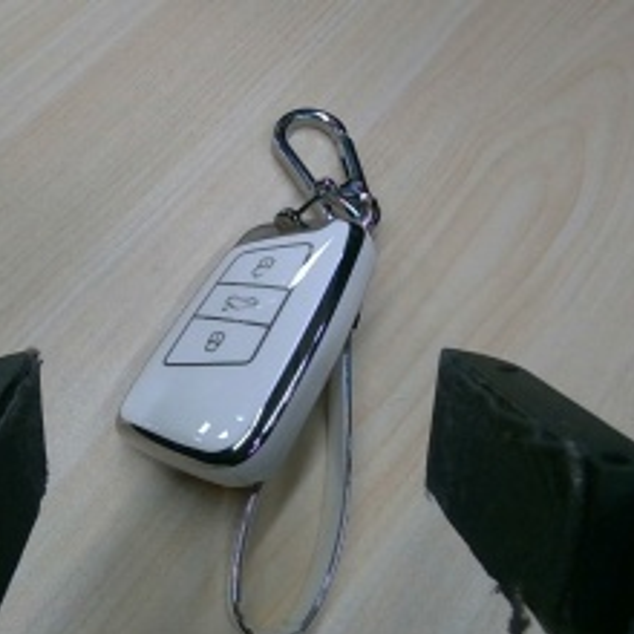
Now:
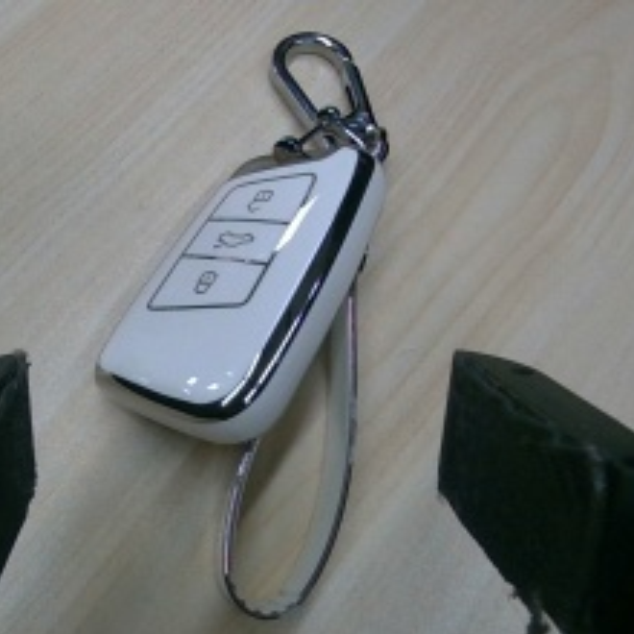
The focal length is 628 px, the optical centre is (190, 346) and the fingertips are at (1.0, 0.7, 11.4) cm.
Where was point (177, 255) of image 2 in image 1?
[189, 315]
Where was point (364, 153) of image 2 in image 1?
[356, 225]
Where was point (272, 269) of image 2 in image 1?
[274, 330]
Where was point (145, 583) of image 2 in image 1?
[162, 614]
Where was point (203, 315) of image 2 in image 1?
[213, 371]
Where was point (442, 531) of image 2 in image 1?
[434, 564]
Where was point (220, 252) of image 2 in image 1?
[227, 314]
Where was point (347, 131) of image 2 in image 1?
[342, 200]
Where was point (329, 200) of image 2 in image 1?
[325, 267]
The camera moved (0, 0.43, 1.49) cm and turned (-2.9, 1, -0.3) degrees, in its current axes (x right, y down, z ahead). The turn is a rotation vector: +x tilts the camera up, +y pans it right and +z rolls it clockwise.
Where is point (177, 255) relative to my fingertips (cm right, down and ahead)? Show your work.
Same point in image 1: (189, 315)
Lens distortion: small
With the camera's turn undone = (189, 315) rotated by (2.9, -1, 0.3) degrees = (178, 283)
Parallax in y = 283 - 255 = 28 px
Pixels from centre = 283 - 346 = -63 px
Depth = (focal length * move down - pixels from centre * move ahead) / parallax = (628 * 0.43 - (-63) * 1.49) / 28 = (270.04 - (-93.87)) / 28 = 363.91 / 28 = 13.0 cm
Right of the camera = (x - centre x) * depth / focal length = (177 - 190) * 13.0 / 628 = -0.3 cm
Down from the camera = (y - centre y) * depth / focal length = (255 - 346) * 13.0 / 628 = -1.9 cm
From the fingertips = (right, down, depth) - fingertips = (-0.3, -1.9, 13.0) - (1.0, 0.7, 11.4) = (-1.3, -2.6, 1.6) cm
Between the fingers? no
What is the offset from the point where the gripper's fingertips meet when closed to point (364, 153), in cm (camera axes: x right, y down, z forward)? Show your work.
Same point in image 1: (356, 225)
Lens distortion: small
With the camera's turn undone = (356, 225) rotated by (2.9, -1, 0.3) degrees = (347, 193)
Parallax in y = 193 - 153 = 40 px
Pixels from centre = 193 - 346 = -153 px
Depth = (focal length * move down - pixels from centre * move ahead) / parallax = (628 * 0.43 - (-153) * 1.49) / 40 = (270.04 - (-227.97)) / 40 = 498.01 / 40 = 12.5 cm
Right of the camera = (x - centre x) * depth / focal length = (364 - 190) * 12.5 / 628 = 3.5 cm
Down from the camera = (y - centre y) * depth / focal length = (153 - 346) * 12.5 / 628 = -3.8 cm
From the fingertips = (right, down, depth) - fingertips = (3.5, -3.8, 12.5) - (1.0, 0.7, 11.4) = (2.5, -4.5, 1.1) cm
Between the fingers? no
